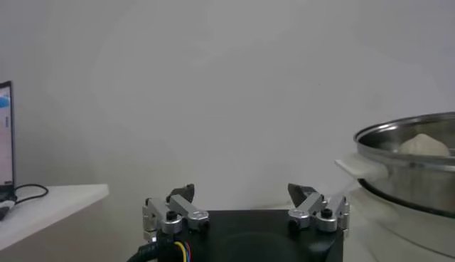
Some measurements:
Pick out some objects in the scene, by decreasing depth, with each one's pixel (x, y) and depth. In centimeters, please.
1. laptop: [7, 159]; 51.4 cm
2. white steamed bun: [422, 144]; 40.7 cm
3. white electric cooker: [382, 230]; 35.7 cm
4. metal steamer pot: [423, 183]; 28.3 cm

